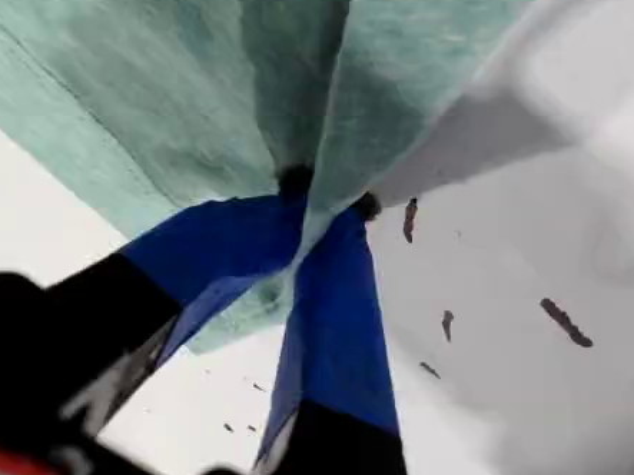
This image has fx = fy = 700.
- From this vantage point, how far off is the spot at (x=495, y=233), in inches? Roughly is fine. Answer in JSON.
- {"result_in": 6}
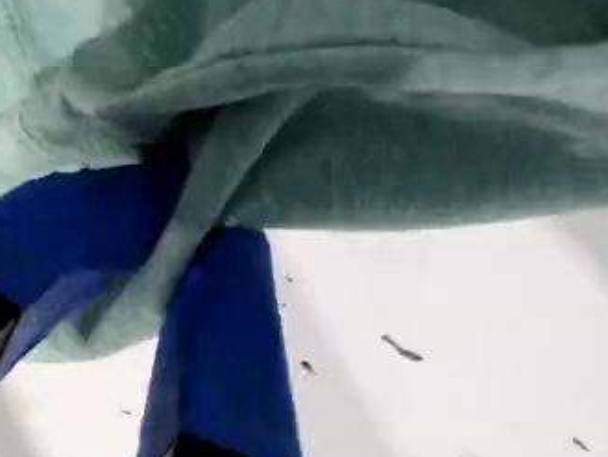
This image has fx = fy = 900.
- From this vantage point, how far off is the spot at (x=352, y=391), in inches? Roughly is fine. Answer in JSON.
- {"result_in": 10}
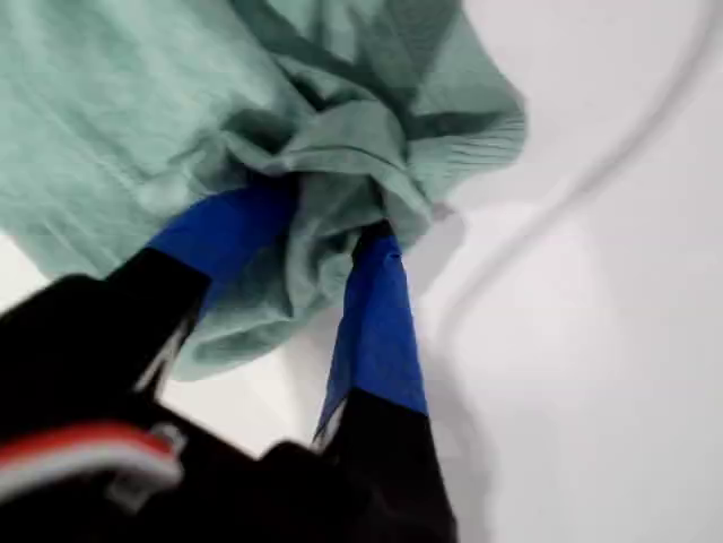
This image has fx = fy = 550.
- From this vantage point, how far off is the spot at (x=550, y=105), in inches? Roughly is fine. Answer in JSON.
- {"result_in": 6}
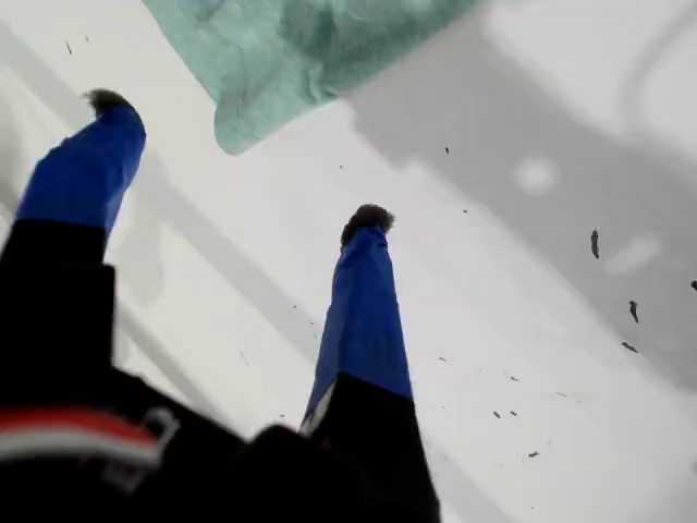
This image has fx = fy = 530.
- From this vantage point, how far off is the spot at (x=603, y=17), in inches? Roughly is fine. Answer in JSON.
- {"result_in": 7}
